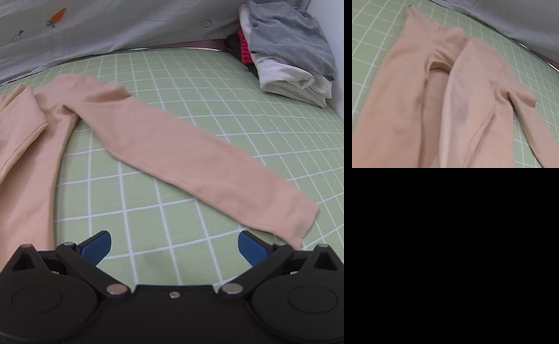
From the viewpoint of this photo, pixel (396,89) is 30 centimeters away.
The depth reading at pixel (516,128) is 40 centimeters.
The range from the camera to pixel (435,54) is 38 centimeters.
